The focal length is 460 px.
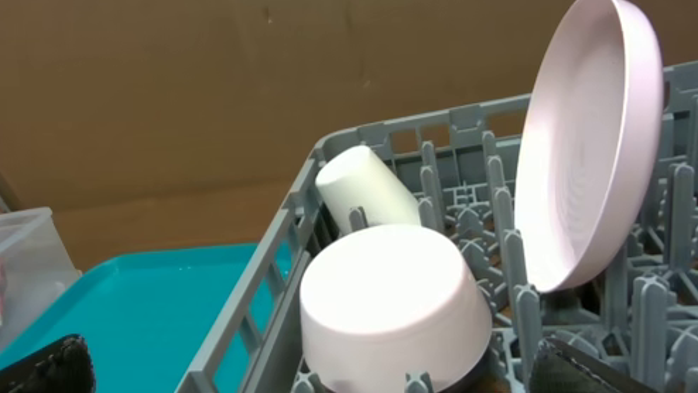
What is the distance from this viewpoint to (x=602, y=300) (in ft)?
0.969

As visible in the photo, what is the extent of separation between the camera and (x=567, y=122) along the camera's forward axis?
338mm

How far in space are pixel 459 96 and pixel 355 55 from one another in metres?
0.138

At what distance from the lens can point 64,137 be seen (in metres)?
0.769

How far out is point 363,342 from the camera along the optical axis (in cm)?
23.6

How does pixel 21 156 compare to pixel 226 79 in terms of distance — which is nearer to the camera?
pixel 226 79

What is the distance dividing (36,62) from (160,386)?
619 mm

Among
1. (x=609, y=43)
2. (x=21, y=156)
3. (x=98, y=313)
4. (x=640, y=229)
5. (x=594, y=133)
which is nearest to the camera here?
(x=609, y=43)

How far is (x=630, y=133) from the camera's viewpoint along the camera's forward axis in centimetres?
21.2

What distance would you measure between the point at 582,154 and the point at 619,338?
11.7cm

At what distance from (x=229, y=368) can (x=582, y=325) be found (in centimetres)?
25.5

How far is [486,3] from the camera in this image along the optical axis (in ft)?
1.686

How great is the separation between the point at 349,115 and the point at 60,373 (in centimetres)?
55.9

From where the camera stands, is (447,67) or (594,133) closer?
(594,133)

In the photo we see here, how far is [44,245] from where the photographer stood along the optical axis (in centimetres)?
49.0

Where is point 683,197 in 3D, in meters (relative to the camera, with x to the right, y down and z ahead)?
(0.209, 0.000, 0.305)

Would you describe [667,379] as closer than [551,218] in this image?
Yes

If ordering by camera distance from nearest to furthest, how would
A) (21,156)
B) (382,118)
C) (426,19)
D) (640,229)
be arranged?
1. (640,229)
2. (426,19)
3. (382,118)
4. (21,156)

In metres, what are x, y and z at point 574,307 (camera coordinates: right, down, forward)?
(0.149, 0.074, 0.317)

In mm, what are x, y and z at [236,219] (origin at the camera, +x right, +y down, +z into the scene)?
(-152, 31, 609)

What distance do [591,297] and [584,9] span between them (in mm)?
187

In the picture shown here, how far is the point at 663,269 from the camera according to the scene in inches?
12.98

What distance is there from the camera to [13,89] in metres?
0.743
